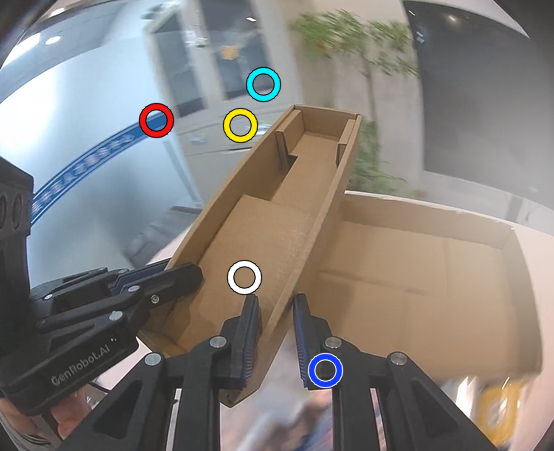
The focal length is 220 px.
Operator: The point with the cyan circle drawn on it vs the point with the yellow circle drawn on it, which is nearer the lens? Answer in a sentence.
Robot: Measured from the camera, the closer of the point with the cyan circle drawn on it and the point with the yellow circle drawn on it is the point with the cyan circle drawn on it.
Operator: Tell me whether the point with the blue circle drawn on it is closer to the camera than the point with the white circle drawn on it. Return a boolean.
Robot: True
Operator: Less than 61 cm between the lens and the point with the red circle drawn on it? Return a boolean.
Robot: False
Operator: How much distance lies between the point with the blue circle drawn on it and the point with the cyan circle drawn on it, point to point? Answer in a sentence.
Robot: From the point with the blue circle drawn on it to the point with the cyan circle drawn on it it is 93.2 cm.
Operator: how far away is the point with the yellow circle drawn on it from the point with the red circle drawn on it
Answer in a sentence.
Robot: distance from the point with the red circle drawn on it to the point with the yellow circle drawn on it is roughly 70.9 cm
